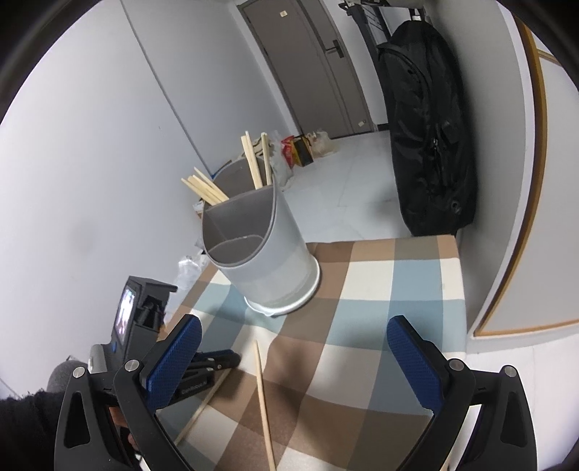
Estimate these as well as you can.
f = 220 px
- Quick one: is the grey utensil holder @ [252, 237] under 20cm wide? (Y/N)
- Y
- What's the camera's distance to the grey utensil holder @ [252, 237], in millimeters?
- Looks like 234mm.
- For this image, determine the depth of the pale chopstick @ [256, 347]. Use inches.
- About 10.2in.
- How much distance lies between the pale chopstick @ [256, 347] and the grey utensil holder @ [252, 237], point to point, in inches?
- 5.4in or so.
